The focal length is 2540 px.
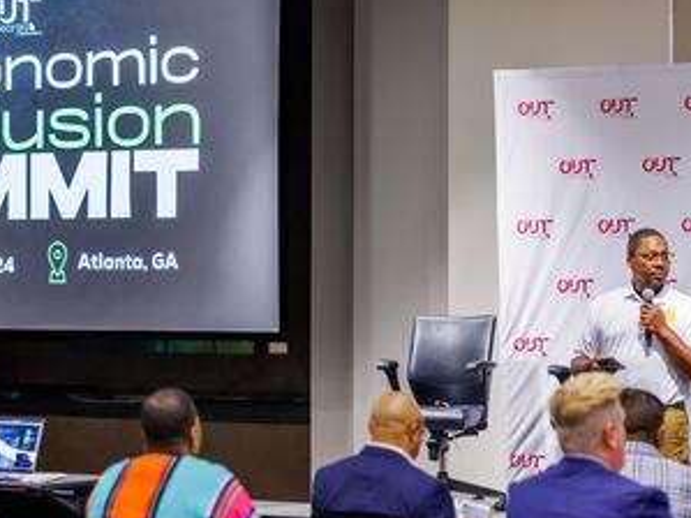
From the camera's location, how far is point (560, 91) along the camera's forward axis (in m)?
12.6

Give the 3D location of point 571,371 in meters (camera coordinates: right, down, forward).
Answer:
(0.97, 0.48, 10.85)

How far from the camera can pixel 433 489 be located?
25.2 feet

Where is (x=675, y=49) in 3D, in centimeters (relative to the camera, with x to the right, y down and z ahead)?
(166, -105, 1271)

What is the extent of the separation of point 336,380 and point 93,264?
1.52 metres

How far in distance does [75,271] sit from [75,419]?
1.55 metres

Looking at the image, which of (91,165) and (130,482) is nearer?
(130,482)

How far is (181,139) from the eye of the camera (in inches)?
554

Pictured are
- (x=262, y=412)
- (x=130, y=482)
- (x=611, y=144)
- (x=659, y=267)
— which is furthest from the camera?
(x=262, y=412)

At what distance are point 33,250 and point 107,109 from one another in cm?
95

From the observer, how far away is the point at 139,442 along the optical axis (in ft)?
51.2

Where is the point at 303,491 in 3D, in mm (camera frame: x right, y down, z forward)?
(-241, 1343, 14685)

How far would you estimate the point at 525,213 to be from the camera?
1271 cm

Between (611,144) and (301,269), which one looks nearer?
(611,144)

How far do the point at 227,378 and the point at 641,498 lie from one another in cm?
906

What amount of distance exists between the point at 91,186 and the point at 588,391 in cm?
808

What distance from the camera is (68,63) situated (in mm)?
14526

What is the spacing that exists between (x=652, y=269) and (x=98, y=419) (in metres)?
5.90

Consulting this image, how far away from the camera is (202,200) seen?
45.9ft

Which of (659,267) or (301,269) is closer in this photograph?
(659,267)

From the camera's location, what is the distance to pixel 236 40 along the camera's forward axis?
13.8 metres

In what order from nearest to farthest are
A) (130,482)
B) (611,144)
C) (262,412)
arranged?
1. (130,482)
2. (611,144)
3. (262,412)

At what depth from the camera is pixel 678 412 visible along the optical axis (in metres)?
10.2
